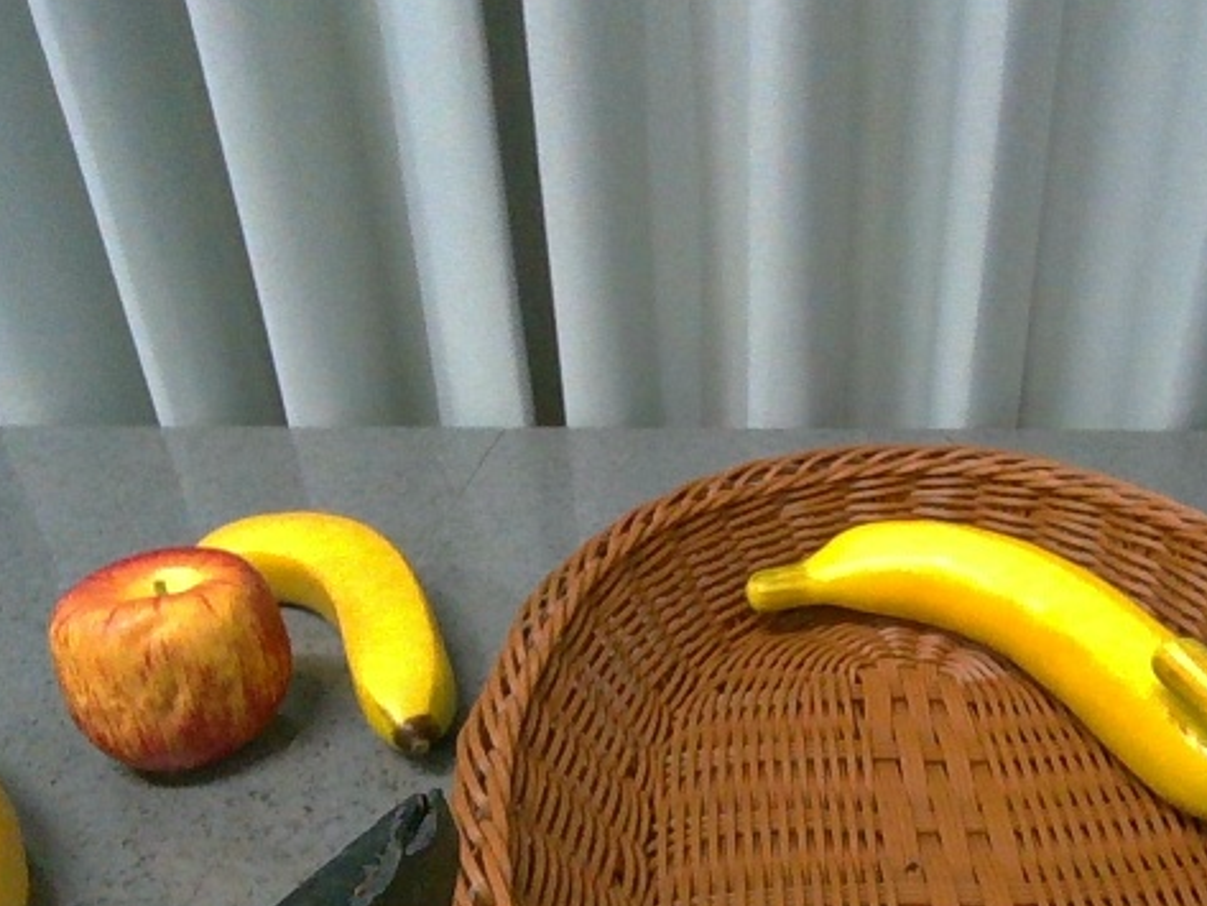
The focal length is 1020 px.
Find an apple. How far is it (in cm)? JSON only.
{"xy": [172, 654], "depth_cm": 31.1}
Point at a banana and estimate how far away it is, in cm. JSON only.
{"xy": [330, 565], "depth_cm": 39.4}
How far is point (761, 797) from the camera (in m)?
0.31
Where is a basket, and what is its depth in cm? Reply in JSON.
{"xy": [817, 902], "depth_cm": 27.5}
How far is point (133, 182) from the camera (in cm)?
56.0
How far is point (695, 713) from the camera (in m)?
0.35
